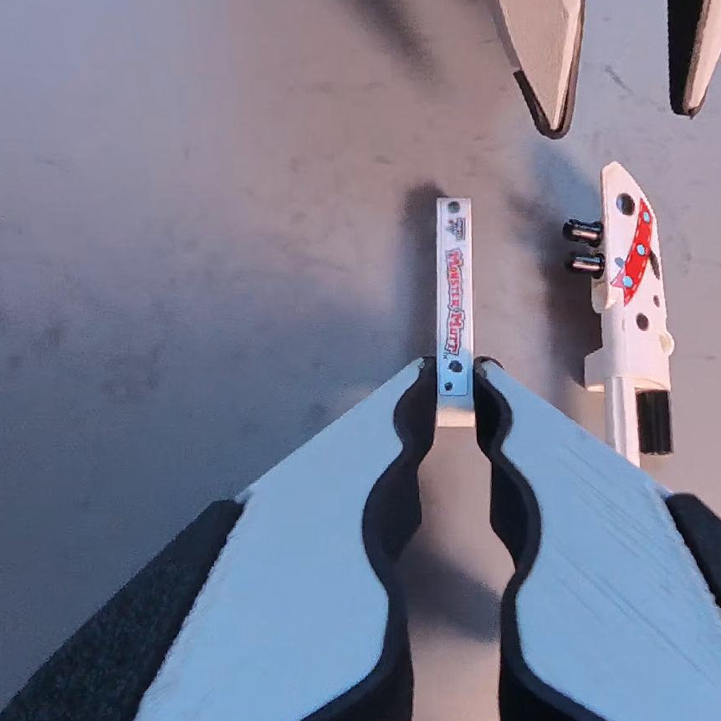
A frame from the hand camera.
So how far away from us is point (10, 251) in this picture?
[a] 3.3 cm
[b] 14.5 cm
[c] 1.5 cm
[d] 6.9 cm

b

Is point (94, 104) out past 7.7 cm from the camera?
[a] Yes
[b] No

a

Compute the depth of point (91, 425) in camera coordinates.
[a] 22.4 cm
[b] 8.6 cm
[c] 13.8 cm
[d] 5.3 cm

c

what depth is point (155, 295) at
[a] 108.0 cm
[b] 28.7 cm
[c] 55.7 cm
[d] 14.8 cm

d

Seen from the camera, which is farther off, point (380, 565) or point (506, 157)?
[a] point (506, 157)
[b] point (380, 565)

a

